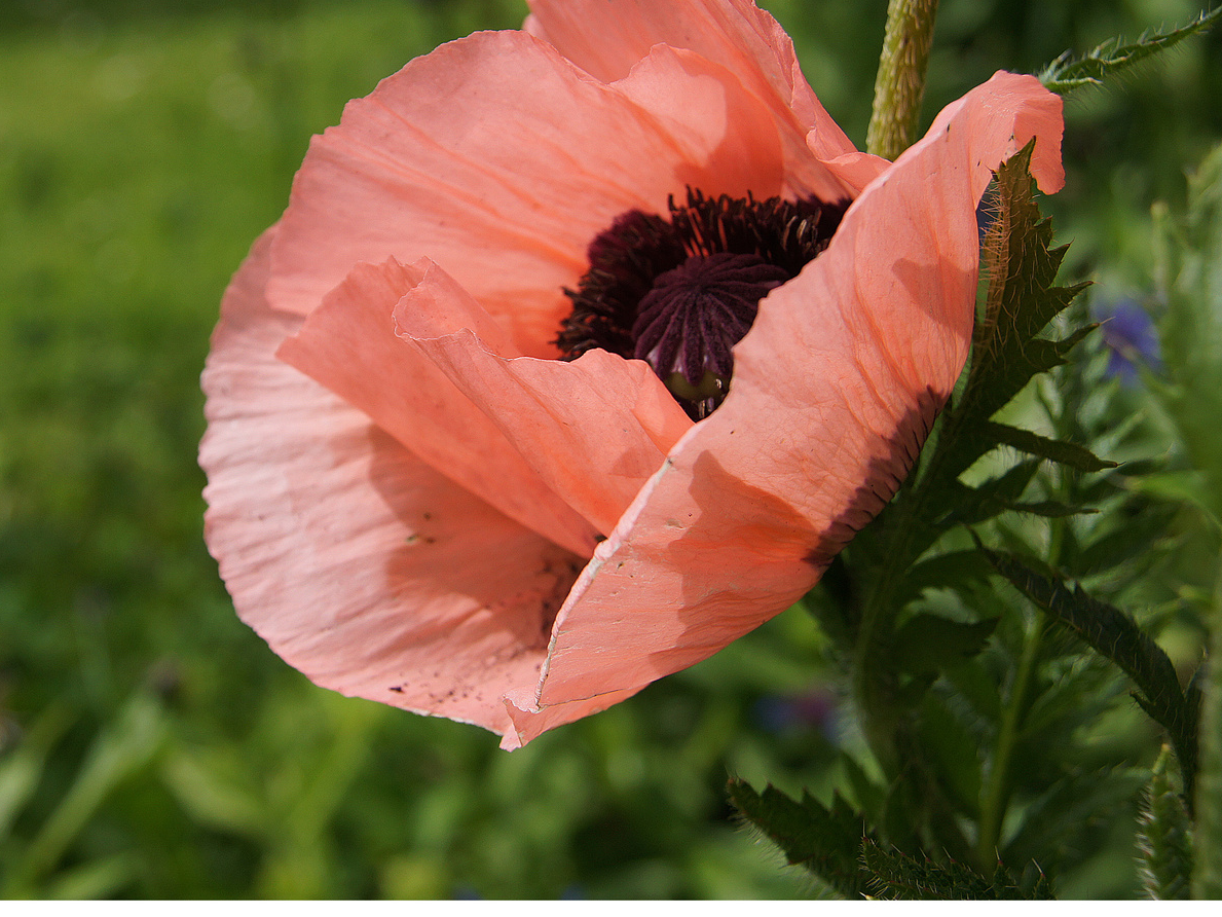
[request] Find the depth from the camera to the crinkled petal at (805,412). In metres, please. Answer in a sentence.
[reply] The scene depth at the crinkled petal at (805,412) is 0.212 metres.
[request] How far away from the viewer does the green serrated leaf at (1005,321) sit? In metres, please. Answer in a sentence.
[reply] The camera is separated from the green serrated leaf at (1005,321) by 0.220 metres.
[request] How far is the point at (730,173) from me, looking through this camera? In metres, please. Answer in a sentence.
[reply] The point at (730,173) appears at a camera distance of 0.275 metres.
